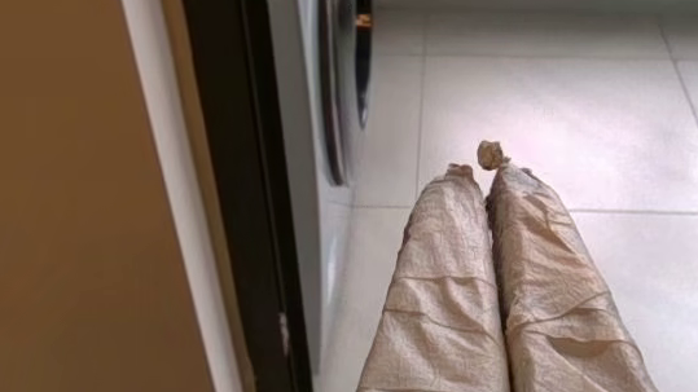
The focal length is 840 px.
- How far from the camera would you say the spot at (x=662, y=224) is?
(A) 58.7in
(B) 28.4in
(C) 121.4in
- A
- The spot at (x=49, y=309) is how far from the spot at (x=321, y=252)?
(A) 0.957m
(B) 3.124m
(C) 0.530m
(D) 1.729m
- C
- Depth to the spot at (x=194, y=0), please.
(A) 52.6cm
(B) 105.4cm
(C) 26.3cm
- A
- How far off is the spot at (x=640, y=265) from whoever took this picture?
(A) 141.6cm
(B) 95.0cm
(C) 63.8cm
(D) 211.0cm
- A
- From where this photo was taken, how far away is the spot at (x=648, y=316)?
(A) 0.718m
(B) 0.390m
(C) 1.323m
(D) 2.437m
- C
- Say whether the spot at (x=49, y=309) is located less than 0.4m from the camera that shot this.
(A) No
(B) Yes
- A
